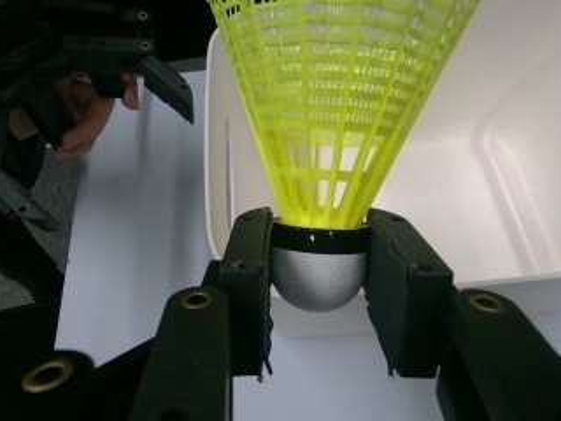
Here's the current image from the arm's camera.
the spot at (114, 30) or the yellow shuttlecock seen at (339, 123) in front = the yellow shuttlecock seen at (339, 123)
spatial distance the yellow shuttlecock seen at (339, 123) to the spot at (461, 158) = 30.2 cm
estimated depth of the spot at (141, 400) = 4.8 cm
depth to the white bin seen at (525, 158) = 32.3 cm
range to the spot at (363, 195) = 9.0 cm
